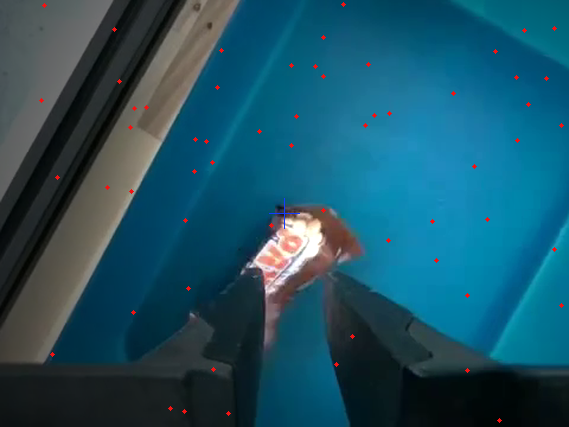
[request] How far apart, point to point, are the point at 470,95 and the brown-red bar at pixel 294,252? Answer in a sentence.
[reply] The vector from the point at 470,95 to the brown-red bar at pixel 294,252 has a length of 119 mm.
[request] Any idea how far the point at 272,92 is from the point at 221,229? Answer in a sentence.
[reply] The vector from the point at 272,92 to the point at 221,229 has a length of 71 mm.
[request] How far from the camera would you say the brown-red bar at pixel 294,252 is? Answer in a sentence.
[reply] From the lens, the brown-red bar at pixel 294,252 is about 162 mm away.
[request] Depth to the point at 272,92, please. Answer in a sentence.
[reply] From the viewpoint of this photo, the point at 272,92 is 187 mm away.
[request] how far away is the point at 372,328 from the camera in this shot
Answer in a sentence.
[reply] The point at 372,328 appears at a camera distance of 72 mm.
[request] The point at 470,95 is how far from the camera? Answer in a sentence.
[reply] From the viewpoint of this photo, the point at 470,95 is 196 mm away.
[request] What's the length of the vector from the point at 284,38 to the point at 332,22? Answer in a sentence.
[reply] From the point at 284,38 to the point at 332,22 it is 25 mm.
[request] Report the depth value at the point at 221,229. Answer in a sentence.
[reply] Relative to the camera, the point at 221,229 sits at a depth of 187 mm.
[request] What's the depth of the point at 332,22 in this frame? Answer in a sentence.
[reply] The estimated depth of the point at 332,22 from the camera is 188 mm.
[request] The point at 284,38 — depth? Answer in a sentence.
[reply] Looking through the camera, the point at 284,38 is about 184 mm away.
